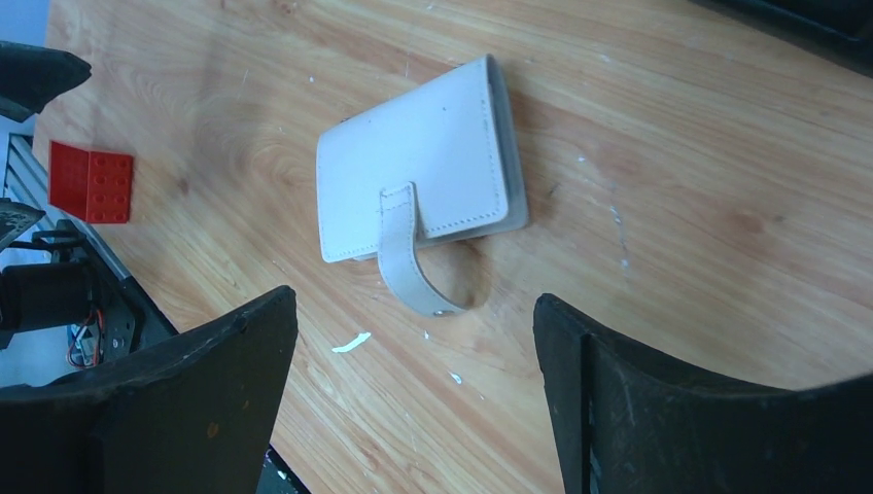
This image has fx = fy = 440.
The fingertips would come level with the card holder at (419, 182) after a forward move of six centimetres.
